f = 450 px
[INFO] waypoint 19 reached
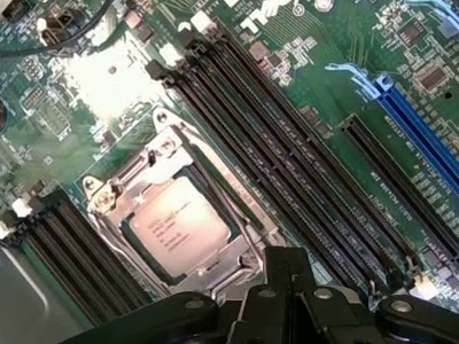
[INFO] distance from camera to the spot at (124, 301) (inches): 9.9
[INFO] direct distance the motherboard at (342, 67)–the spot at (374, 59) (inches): 0.8
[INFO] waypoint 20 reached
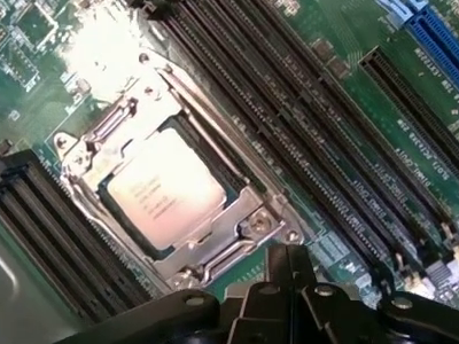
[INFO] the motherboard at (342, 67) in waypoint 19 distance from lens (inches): 7.1
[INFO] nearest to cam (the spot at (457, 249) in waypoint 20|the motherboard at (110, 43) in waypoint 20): spot at (457, 249) in waypoint 20
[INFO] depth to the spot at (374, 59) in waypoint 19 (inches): 7.5
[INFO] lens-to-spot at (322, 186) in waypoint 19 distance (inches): 8.1
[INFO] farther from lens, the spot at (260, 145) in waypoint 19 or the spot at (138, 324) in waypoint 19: spot at (260, 145) in waypoint 19
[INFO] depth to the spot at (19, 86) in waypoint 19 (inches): 9.5
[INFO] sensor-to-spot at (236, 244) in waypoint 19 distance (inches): 8.6
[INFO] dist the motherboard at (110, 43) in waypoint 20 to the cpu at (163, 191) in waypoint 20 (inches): 2.6
